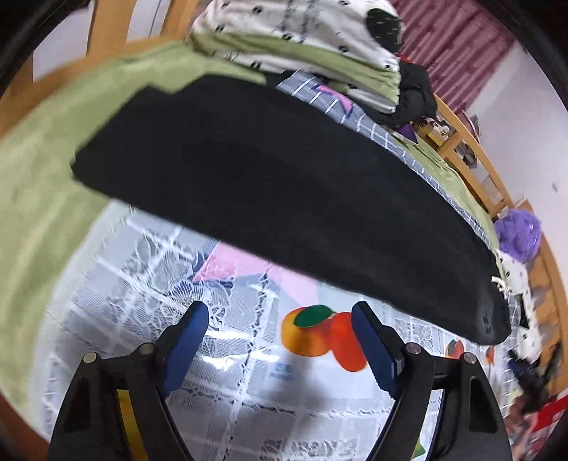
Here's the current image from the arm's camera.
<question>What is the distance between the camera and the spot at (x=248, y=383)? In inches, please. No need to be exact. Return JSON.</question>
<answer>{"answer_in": 5}</answer>
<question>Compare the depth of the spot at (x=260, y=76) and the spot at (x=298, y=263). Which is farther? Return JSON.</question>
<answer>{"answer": "spot at (x=260, y=76)"}</answer>
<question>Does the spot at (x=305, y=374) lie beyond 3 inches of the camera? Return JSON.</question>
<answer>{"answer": true}</answer>
